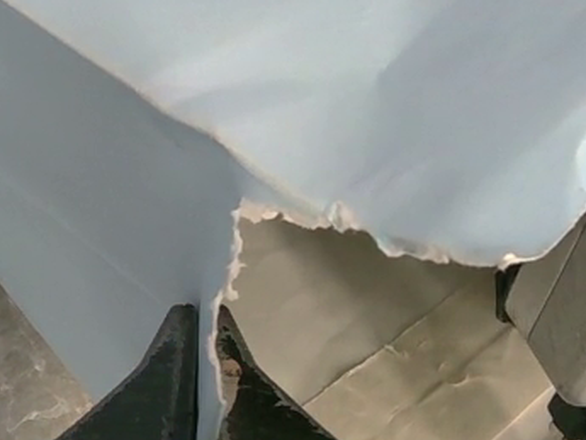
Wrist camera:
The distance between the lens and the spot at pixel [542, 272] is 14 centimetres.
The distance of the spot at pixel [17, 374] from the spot at pixel [208, 264] is about 22 centimetres.
Looking at the spot at pixel [518, 323] and the spot at pixel [160, 355], the camera sits closer to the spot at pixel [160, 355].
Comparing the spot at pixel [208, 264] with the spot at pixel [17, 374], the nearer to the camera is the spot at pixel [208, 264].
Looking through the camera, the spot at pixel [248, 388] is about 10 centimetres away.
